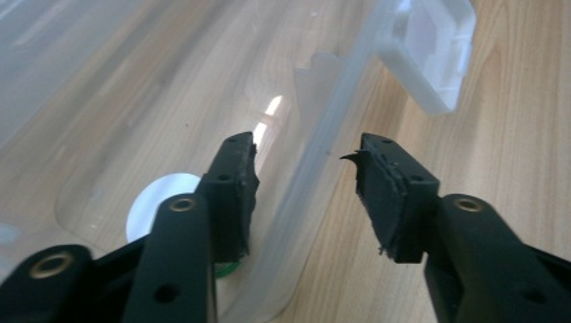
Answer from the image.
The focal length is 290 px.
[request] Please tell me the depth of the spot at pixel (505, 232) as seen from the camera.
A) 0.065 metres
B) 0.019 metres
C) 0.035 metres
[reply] A)
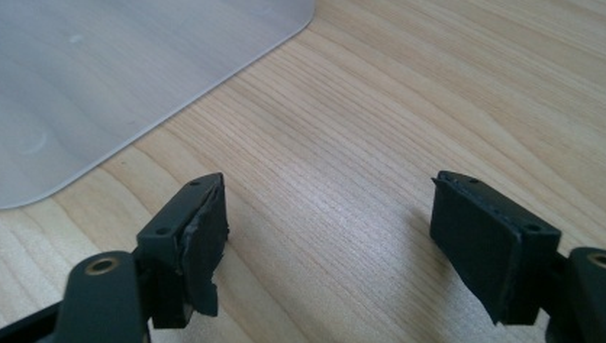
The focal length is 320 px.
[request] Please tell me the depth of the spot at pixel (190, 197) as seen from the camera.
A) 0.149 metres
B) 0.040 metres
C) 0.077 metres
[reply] C)
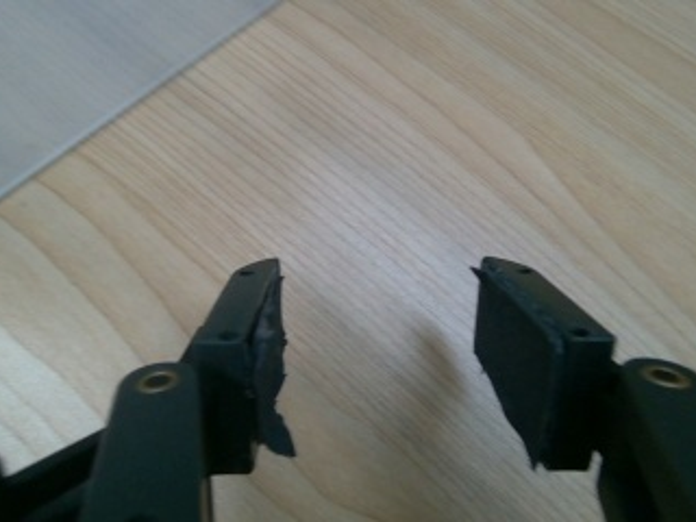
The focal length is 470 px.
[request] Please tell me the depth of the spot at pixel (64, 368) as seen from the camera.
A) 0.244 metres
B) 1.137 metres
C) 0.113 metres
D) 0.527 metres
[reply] C)
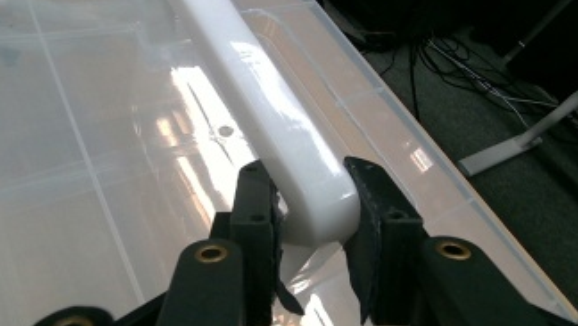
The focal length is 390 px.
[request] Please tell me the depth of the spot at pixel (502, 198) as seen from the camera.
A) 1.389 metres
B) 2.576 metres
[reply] A)
